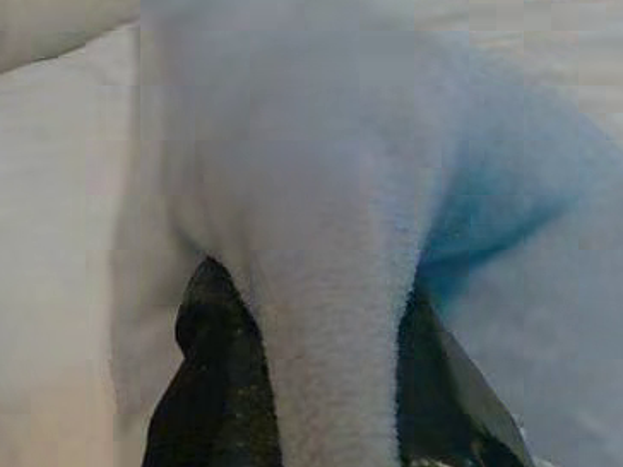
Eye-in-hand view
(1) I need the actual distance from the point at (21, 88) to the point at (259, 401), not the on-screen one.
A) 19.9 in
B) 36.6 in
Solution: B) 36.6 in
(2) How far away does the point at (295, 194) sit from the point where this was shot?
A) 3.0 in
B) 5.6 in
Solution: A) 3.0 in
(3) In this picture, how far from the camera is the point at (21, 88)?
A) 34.9 in
B) 21.6 in
Solution: A) 34.9 in
(4) what is distance of the point at (53, 416) to the camera
A) 8.1 in
B) 27.7 in
C) 4.3 in
D) 14.9 in
Solution: D) 14.9 in
(5) Please estimate how far the point at (610, 47) lies from the point at (93, 442).
A) 22.3 in
B) 11.5 in
Solution: A) 22.3 in
(6) Can you tell me which is farther away, the point at (259, 401) or the point at (93, 442)?
A) the point at (93, 442)
B) the point at (259, 401)
Solution: A) the point at (93, 442)
(7) How much farther away does the point at (610, 47) sit than the point at (79, 370)?
A) 15.9 in
B) 10.0 in
C) 6.2 in
D) 25.4 in
Solution: B) 10.0 in
